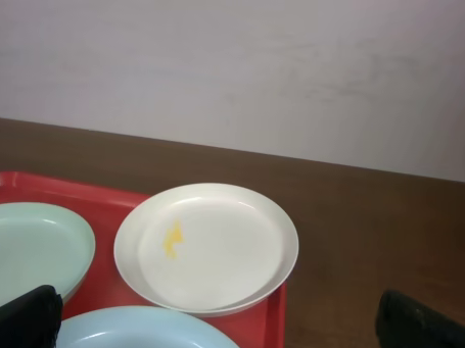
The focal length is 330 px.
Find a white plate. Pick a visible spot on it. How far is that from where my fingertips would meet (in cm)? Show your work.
Where the fingertips would meet: at (216, 304), depth: about 9.5 cm
White plate: at (206, 245), depth: about 35.8 cm
Ahead = object depth - fingertip depth = 35.8 - 9.5 = 26.3 cm
Right of the fingertips: about -1.0 cm
Down from the fingertips: about 3.3 cm
Straight-line distance = sqrt(ahead^2 + right^2 + down^2) = sqrt(26.3^2 + (-1.0)^2 + 3.3^2) = 26.5 cm
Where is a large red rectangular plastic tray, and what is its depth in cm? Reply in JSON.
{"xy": [252, 327], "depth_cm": 28.3}
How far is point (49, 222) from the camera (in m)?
0.376
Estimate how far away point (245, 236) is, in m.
0.369
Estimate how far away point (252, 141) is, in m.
0.624
